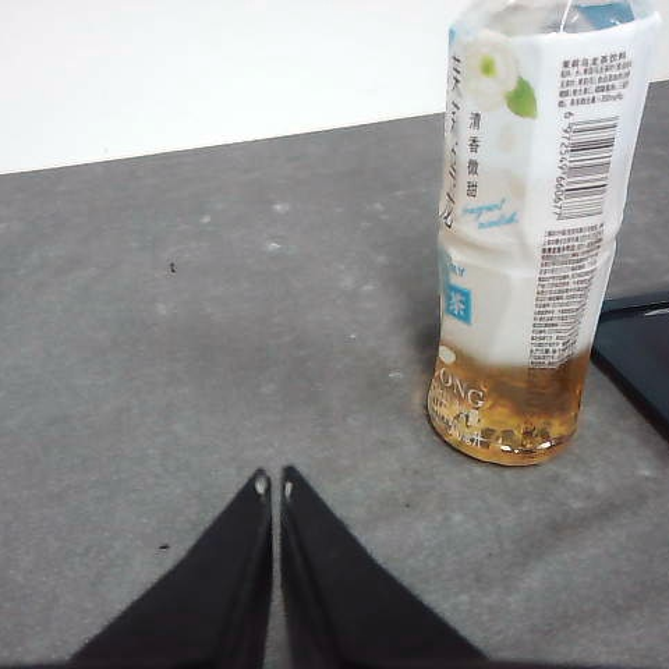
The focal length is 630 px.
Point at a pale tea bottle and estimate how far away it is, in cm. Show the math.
Location: (531, 225)
Edges: (439, 224), (617, 235)
Size in pixels = √((617 − 439)² + (235 − 224)²) = 178 px
True size ≈ 5.8 cm
Distance from the camera = focal length × true size ÷ size in pixels = 630 × 5.8 ÷ 178 = 20.5 cm
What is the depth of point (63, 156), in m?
0.67
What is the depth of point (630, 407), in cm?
29.1
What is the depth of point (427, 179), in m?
0.55
